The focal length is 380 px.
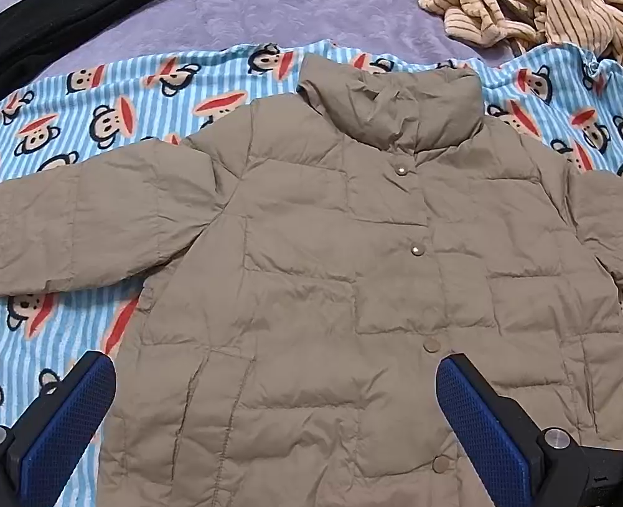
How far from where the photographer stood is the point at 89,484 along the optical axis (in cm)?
26.4

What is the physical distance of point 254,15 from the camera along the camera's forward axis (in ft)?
1.814

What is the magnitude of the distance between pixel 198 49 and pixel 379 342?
48.5cm

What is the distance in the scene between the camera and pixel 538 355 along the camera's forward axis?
1.027 ft

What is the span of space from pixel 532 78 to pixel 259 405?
57.8 cm

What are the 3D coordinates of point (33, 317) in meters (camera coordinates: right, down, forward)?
(-0.291, 0.071, 0.324)

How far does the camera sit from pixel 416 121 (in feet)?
1.371

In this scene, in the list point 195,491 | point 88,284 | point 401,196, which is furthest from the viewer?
point 401,196

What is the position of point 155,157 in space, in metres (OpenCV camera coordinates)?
(-0.165, -0.102, 0.377)

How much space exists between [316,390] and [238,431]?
6.8 cm

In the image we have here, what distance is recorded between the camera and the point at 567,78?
0.449m

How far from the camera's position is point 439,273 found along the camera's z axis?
1.172 feet

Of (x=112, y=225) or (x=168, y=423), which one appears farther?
(x=112, y=225)

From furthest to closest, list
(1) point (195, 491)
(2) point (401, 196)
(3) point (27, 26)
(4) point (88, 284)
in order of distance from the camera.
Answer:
(3) point (27, 26) → (2) point (401, 196) → (4) point (88, 284) → (1) point (195, 491)

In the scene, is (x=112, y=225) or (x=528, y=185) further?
(x=528, y=185)

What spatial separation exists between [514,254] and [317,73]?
11.91 inches

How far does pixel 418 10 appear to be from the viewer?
59.6 cm

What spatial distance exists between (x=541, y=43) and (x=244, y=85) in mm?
534

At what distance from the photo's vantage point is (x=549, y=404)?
0.291m

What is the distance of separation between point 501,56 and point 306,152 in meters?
0.426

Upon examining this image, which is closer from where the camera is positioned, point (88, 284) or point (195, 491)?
point (195, 491)

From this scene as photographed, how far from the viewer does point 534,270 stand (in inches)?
14.13

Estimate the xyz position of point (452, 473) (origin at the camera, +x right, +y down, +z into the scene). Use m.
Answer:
(0.120, 0.179, 0.263)
